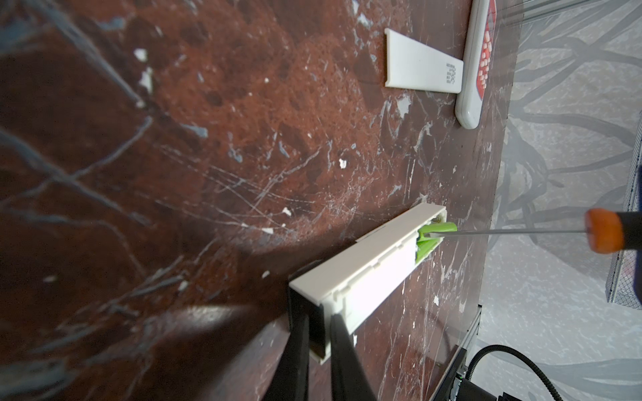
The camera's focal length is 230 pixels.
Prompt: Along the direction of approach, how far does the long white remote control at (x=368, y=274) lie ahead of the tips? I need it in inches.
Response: approx. 0.8in

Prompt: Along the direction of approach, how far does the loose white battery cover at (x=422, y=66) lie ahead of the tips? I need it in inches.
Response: approx. 5.0in

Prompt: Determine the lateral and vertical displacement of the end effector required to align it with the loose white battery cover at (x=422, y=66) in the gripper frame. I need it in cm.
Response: 7.8cm right; 9.6cm up

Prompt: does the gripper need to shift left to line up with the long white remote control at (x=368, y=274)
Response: no

